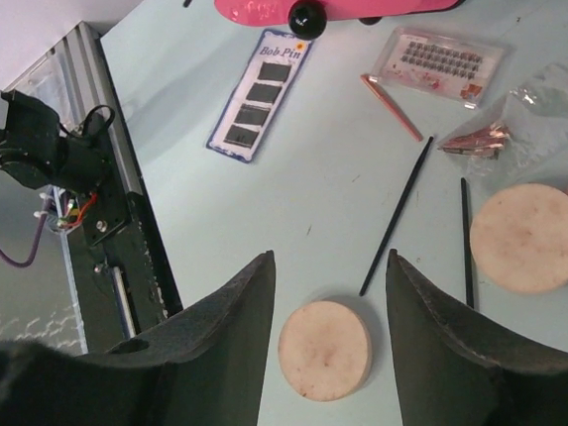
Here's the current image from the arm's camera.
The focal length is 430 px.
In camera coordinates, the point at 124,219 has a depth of 22.0 inches.
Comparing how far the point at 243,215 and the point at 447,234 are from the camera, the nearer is the point at 447,234.
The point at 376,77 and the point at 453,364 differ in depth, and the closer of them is the point at 453,364.
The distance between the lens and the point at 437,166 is 15.2 inches.
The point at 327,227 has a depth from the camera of 16.8 inches.
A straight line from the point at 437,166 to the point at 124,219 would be 15.2 inches long.
